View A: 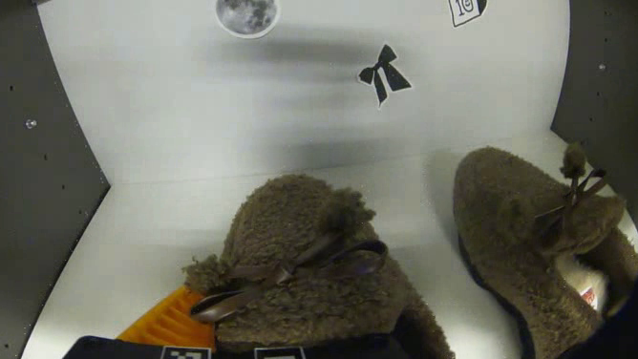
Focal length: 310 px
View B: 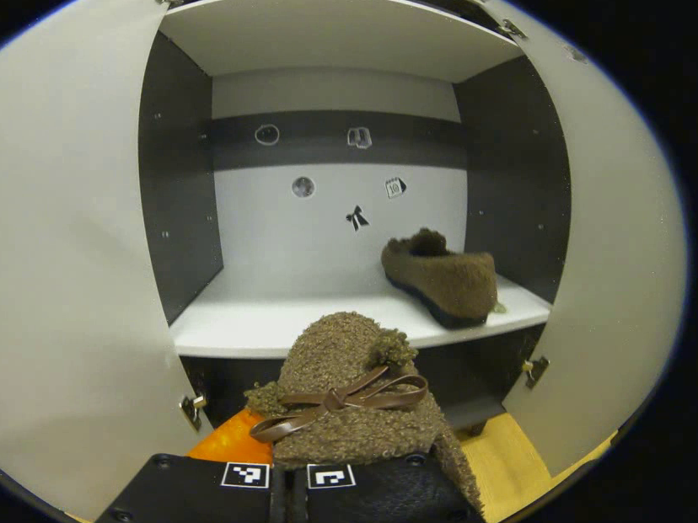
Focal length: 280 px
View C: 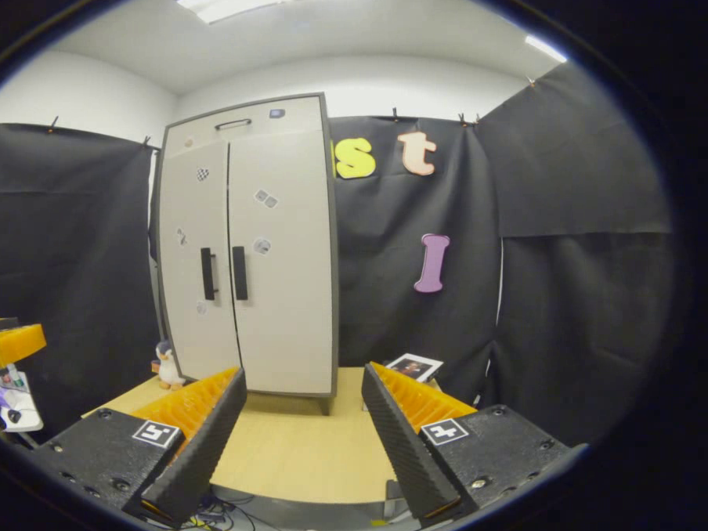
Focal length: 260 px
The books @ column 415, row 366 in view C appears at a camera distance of 80.6 centimeters.
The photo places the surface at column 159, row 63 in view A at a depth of 16.8 centimeters.
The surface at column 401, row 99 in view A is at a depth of 22.5 centimeters.
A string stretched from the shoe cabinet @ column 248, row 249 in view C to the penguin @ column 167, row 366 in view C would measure 63.5 centimeters.
